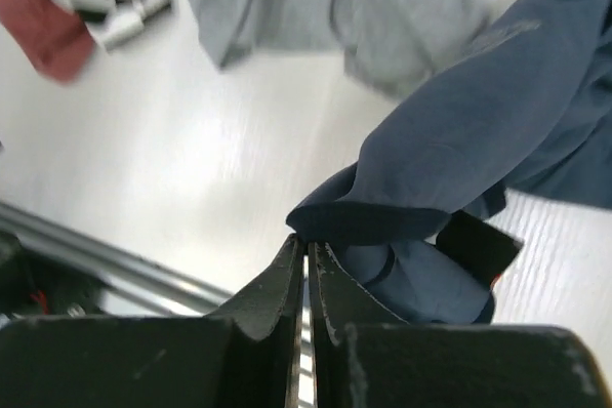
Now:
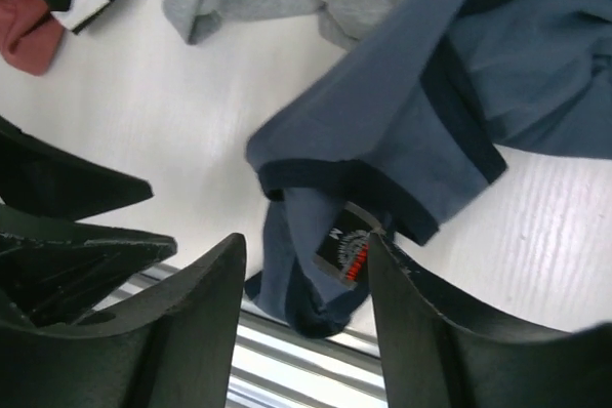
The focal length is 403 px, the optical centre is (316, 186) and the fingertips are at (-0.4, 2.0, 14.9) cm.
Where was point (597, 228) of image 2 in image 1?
[580, 268]
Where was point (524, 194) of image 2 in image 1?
[519, 232]
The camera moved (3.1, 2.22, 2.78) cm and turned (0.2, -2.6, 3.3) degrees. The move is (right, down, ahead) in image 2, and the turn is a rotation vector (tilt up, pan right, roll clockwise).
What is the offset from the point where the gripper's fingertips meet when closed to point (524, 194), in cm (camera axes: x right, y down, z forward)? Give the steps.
In image 1: (519, 232)
Lens distortion: small
With the camera's turn undone = (519, 232) rotated by (-0.2, 2.6, -3.3) degrees = (545, 222)
Shift in y = 222 − 194 = 28 px
Pixels from centre = 222 − 186 = 36 px
Depth = (focal length × move down − pixels from centre × move ahead) ÷ shift = (403 × 2.22 − 36 × 2.78) ÷ 28 = (894.66 − 100.08) ÷ 28 = 794.58 ÷ 28 = 28.4 cm
Right of the camera ≈ 14.8 cm
Down from the camera ≈ 0.5 cm
From the fingertips = (right, down, depth) − fingertips = (14.8, 0.5, 28.4) − (-0.4, 2.0, 14.9) = (15.2, -1.5, 13.5) cm
Would the fingertips close on that exact spot? no
